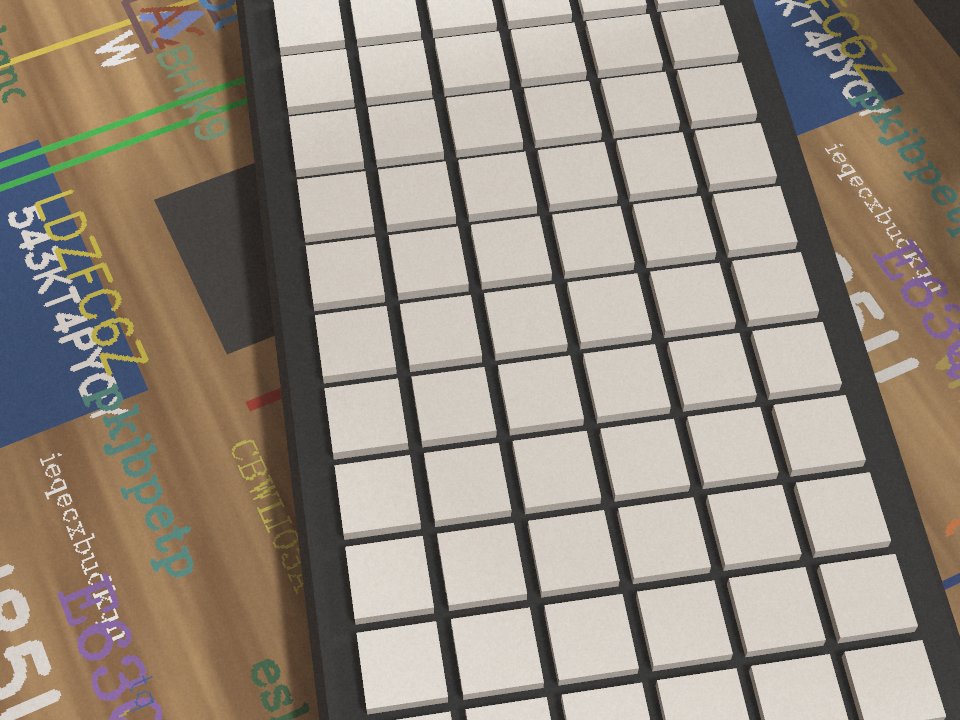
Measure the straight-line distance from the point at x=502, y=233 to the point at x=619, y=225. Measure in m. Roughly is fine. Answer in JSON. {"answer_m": 0.03}
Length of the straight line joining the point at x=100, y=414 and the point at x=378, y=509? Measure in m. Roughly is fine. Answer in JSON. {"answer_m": 0.07}
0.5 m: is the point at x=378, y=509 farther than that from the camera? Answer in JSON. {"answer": false}
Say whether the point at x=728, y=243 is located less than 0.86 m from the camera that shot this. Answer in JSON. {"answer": true}
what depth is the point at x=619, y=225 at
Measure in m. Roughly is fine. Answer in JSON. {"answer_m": 0.39}
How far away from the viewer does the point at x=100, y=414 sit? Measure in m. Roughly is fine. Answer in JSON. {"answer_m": 0.38}
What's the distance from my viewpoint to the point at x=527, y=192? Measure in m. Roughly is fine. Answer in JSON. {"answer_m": 0.40}
